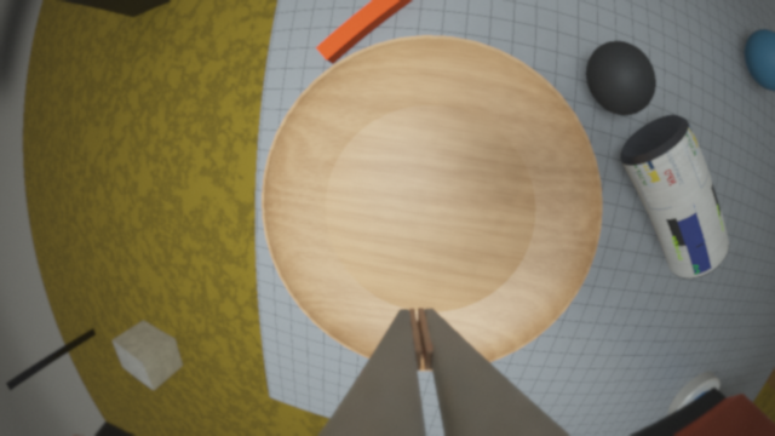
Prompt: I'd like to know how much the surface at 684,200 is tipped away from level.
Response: 28°

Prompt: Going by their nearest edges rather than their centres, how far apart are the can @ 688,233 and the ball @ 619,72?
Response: 2 centimetres

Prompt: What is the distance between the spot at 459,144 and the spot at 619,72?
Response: 13 centimetres

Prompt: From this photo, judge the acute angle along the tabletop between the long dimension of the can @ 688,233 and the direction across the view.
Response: 49°

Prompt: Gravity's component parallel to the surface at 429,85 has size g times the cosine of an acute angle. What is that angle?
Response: 68°

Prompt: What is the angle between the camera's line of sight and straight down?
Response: 17°

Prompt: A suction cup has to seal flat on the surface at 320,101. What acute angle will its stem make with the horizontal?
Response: 57°

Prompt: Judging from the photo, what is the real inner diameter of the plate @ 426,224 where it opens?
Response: 26 centimetres

